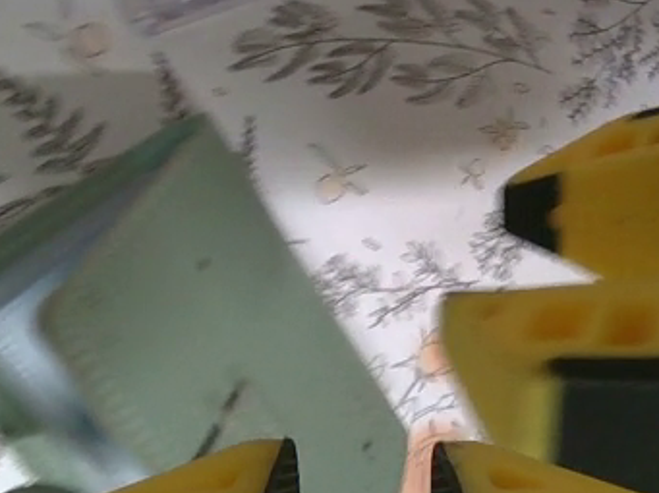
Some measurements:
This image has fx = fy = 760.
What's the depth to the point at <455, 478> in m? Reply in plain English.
The point at <455, 478> sits about 0.081 metres away.
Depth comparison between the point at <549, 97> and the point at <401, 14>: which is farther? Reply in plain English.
the point at <549, 97>
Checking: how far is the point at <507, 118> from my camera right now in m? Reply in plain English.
About 0.236 metres from the camera.
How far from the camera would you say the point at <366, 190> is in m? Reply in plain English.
Depth: 0.215 metres.
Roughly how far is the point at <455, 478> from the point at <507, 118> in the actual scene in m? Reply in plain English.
About 0.174 metres, straight-line.
